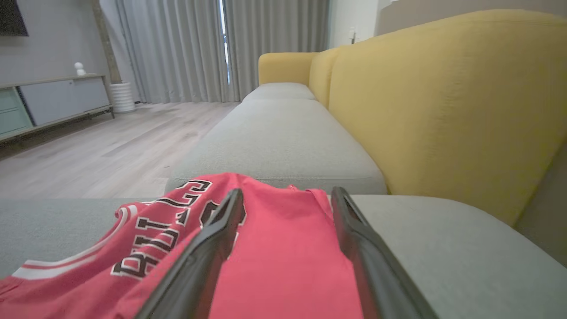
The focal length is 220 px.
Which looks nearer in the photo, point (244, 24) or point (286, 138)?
point (286, 138)

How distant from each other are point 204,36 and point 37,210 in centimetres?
349.1

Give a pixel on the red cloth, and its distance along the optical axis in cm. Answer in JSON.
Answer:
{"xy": [274, 248], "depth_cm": 25.2}

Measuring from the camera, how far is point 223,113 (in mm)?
2712

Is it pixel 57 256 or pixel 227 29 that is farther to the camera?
pixel 227 29

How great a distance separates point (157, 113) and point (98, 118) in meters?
0.65

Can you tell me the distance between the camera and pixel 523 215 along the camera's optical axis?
50.1cm

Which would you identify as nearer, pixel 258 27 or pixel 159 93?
pixel 258 27

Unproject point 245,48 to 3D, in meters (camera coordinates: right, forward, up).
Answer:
(-0.558, 3.121, 1.849)

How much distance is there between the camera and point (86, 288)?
183 mm

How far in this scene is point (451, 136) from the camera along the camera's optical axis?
421mm

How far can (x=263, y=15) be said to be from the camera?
2.93m

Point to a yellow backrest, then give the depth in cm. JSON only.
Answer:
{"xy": [443, 97], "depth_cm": 40.8}

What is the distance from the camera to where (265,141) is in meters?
0.64

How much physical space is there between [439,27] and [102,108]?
119.35 inches

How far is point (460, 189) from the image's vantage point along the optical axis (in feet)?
1.52

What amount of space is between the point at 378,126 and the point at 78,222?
2.294ft

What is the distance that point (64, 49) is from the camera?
7.181ft

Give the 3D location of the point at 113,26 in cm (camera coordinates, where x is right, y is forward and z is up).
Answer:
(-232.6, 285.2, 205.3)
